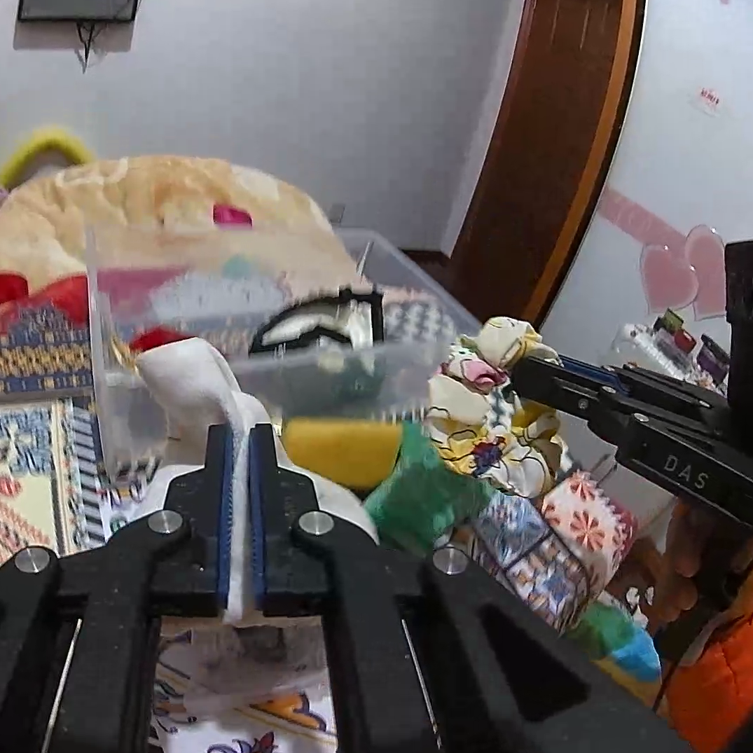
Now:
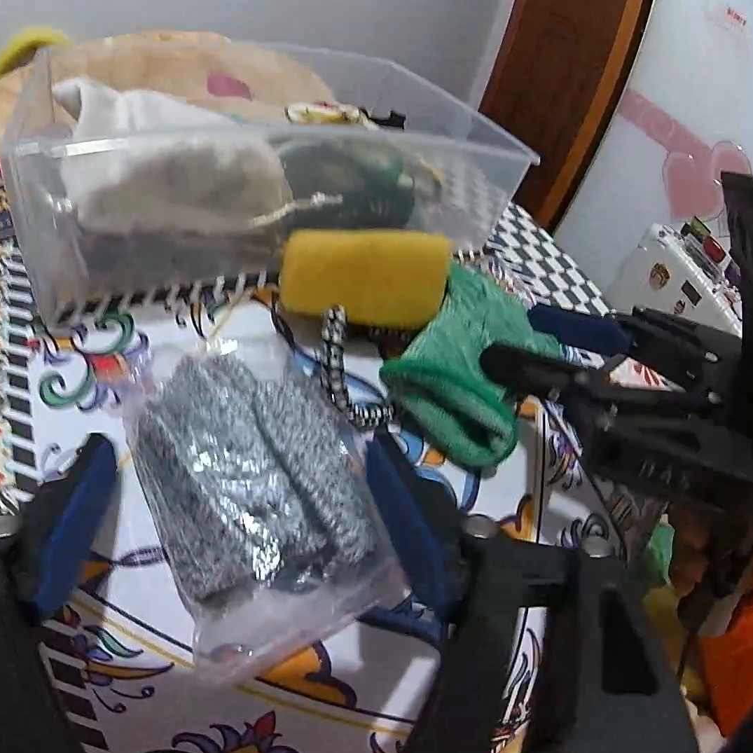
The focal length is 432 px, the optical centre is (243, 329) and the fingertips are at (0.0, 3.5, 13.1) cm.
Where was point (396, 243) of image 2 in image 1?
[364, 428]
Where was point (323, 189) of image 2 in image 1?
[316, 372]
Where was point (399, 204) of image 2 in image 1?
[372, 382]
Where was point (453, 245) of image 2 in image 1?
[416, 403]
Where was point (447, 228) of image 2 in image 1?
[412, 388]
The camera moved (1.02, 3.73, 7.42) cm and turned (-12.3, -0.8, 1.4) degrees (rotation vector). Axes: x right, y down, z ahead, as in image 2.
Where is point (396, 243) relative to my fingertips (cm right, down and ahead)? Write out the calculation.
In image 1: (364, 428)
Lens distortion: too large to triangulate
Depth by eye: about 15.3 cm
Right of the camera: about 5.8 cm
Down from the camera: about -3.2 cm
From the fingertips = (right, down, depth) - fingertips = (5.8, -3.2, 15.3) - (0.0, 3.5, 13.1) = (5.8, -6.7, 2.2) cm
If I closed now, would that point be between the fingertips? no
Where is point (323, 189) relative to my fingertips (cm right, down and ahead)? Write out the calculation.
In image 1: (316, 372)
Lens distortion: too large to triangulate
Depth by eye: about 16.6 cm
Right of the camera: about 3.2 cm
Down from the camera: about -5.7 cm
From the fingertips = (right, down, depth) - fingertips = (3.2, -5.7, 16.6) - (0.0, 3.5, 13.1) = (3.2, -9.2, 3.5) cm
If I closed now, would that point be between the fingertips? no
